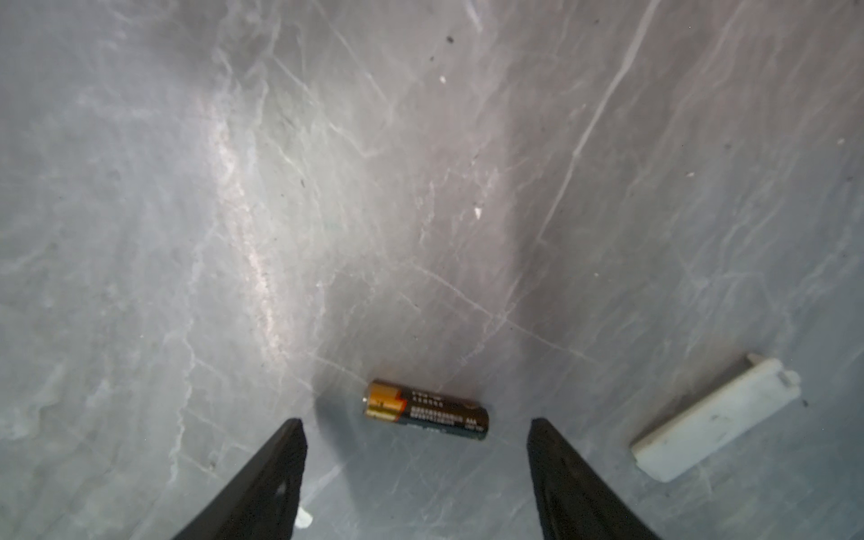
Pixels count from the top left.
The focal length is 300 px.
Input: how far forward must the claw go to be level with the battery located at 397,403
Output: 7 mm
